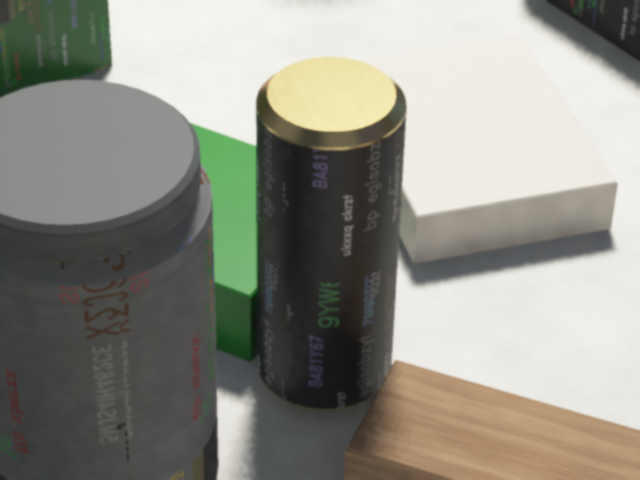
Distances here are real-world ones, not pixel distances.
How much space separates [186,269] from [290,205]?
72mm

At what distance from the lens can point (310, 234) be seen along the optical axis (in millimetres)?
663

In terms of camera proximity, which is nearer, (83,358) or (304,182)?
(83,358)

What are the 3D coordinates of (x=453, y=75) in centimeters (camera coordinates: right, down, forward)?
(6.1, -7.5, 85.3)

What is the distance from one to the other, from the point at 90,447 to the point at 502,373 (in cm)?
19.1

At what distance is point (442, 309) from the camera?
0.770 metres

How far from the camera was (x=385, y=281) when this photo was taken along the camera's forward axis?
69.1 centimetres

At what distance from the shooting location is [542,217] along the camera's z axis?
0.795 m

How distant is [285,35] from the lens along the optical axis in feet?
3.029

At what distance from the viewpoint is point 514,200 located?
0.785 m

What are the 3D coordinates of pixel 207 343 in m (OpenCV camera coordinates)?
(-0.038, 0.035, 0.634)

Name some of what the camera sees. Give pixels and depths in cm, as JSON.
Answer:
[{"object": "can", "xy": [327, 230], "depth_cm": 66.1}]

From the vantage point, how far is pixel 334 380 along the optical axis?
0.708 m

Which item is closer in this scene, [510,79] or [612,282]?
[612,282]

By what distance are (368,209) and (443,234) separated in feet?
0.428

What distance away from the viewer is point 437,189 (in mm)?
789

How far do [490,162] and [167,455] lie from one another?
232 mm

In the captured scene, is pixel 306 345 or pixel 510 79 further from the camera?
pixel 510 79
